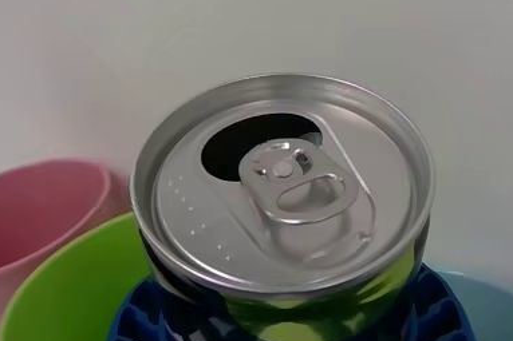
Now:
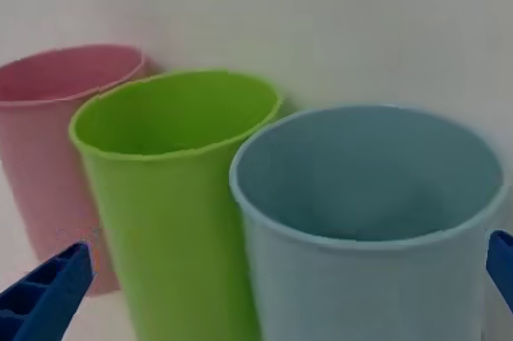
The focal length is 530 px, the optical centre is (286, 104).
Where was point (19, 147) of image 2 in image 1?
out of view
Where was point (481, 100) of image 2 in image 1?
out of view
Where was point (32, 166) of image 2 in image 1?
out of view
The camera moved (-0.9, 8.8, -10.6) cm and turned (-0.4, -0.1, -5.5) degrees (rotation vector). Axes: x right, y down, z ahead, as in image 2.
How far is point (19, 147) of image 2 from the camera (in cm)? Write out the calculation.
Match in image 1: out of view, so can't triangulate
Estimated depth ≈ 47.1 cm
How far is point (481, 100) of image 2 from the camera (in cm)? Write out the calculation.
Match in image 1: out of view, so can't triangulate
Estimated depth ≈ 35.5 cm
